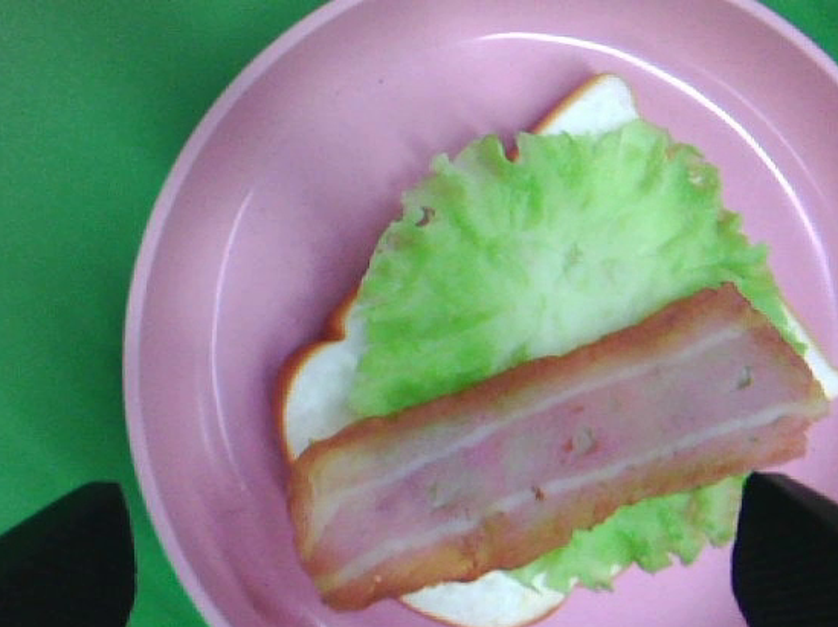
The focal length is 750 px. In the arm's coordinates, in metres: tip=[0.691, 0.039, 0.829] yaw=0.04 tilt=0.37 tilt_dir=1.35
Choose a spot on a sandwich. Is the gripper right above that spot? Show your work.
Sandwich: at (553, 377)
Going straight down, the gripper lands at: (401, 461)
Gap right in the image: about 0.038 m
Gap up in the image: about 0.021 m
Image right, in the arm's axes = (cos(yaw), sin(yaw)) = (cos(0.04), sin(0.04)) = (0.999, 0.040)
Image up, in the arm's axes = (-sin(yaw), cos(yaw)) = (-0.040, 0.999)
Move = gap right * image right + gap up * image up = 0.038 * (0.999, 0.040) + 0.021 * (-0.040, 0.999) = (0.037, 0.022) m
New position = tip + move = (0.691, 0.039) + (0.037, 0.022) = (0.728, 0.061) m
Distance to move = sqrt(0.037^2 + 0.022^2) = 0.043 m
Lined up (within 0.02 m)? 0.043 >= 0.02, so no
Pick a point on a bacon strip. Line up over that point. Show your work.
Bacon strip: at (458, 487)
Going straight down, the gripper lands at: (401, 461)
Gap right in the image: about 0.014 m
Gap up in the image: about -0.007 m
Image right, in the arm's axes = (cos(yaw), sin(yaw)) = (cos(0.04), sin(0.04)) = (0.999, 0.040)
Image up, in the arm's axes = (-sin(yaw), cos(yaw)) = (-0.040, 0.999)
Move = gap right * image right + gap up * image up = 0.014 * (0.999, 0.040) + (-0.007) * (-0.040, 0.999) = (0.014, -0.006) m
New position = tip + move = (0.691, 0.039) + (0.014, -0.006) = (0.705, 0.033) m
Distance to move = sqrt(0.014^2 + (-0.006)^2) = 0.015 m
Lined up before the move (within 0.02 m)? 0.015 < 0.02, so yes
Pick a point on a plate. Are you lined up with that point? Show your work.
Plate: at (278, 199)
Going straight down, the gripper lands at: (401, 461)
Gap right in the image: about -0.032 m
Gap up in the image: about 0.065 m
Image right, in the arm's axes = (cos(yaw), sin(yaw)) = (cos(0.04), sin(0.04)) = (0.999, 0.040)
Image up, in the arm's axes = (-sin(yaw), cos(yaw)) = (-0.040, 0.999)
Move = gap right * image right + gap up * image up = -0.032 * (0.999, 0.040) + 0.065 * (-0.040, 0.999) = (-0.035, 0.064) m
New position = tip + move = (0.691, 0.039) + (-0.035, 0.064) = (0.656, 0.103) m
Distance to move = sqrt((-0.035)^2 + 0.064^2) = 0.073 m
Lined up (within 0.02 m)? 0.073 >= 0.02, so no
